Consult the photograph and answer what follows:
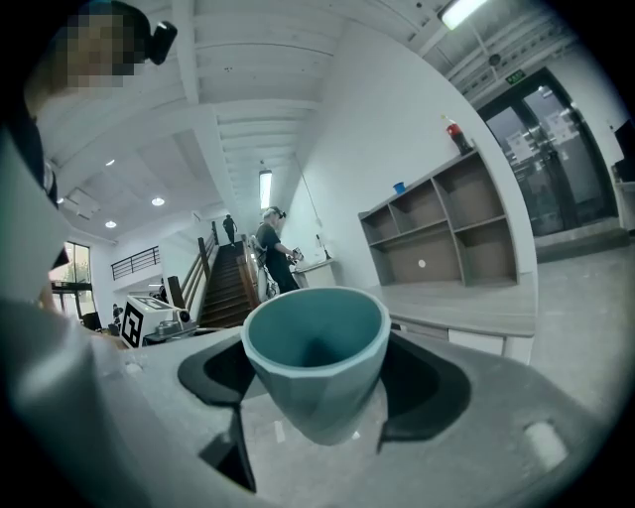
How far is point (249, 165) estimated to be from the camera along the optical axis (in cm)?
216.1

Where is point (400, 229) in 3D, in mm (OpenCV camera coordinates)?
(502, -151, 852)

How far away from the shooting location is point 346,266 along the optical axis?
1795 mm

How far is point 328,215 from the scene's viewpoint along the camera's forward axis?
1856mm

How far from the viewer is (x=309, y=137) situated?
1.713 m

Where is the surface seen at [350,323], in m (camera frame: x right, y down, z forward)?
(0.021, 0.046, 0.092)

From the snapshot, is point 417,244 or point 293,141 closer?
point 417,244

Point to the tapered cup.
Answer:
[316, 367]

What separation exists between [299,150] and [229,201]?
1632 mm

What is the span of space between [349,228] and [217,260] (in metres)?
4.676

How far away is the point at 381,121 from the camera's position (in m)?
0.801

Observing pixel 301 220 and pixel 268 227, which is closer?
pixel 268 227

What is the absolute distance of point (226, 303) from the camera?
9.630ft

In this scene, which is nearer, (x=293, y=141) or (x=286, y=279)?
(x=286, y=279)

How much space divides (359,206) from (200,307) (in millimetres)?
3691

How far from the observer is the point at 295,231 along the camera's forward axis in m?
3.416

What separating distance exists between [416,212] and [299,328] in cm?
101.3

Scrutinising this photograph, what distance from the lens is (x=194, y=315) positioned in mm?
2463
